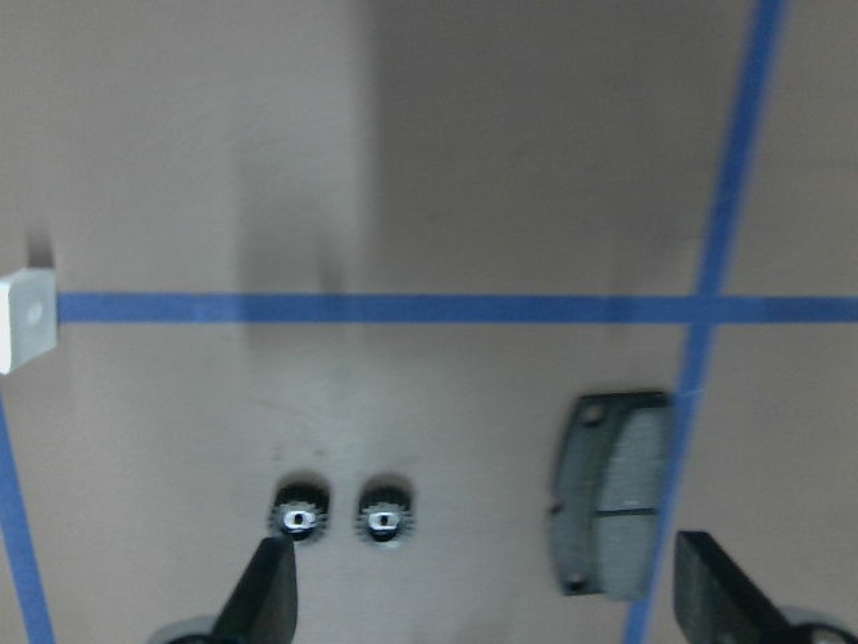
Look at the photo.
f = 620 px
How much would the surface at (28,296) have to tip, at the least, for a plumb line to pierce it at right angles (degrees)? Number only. 88
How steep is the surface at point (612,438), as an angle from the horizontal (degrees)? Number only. 16
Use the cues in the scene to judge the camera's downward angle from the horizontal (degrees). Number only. 69
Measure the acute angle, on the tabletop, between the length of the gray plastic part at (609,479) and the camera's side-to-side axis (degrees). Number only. 90
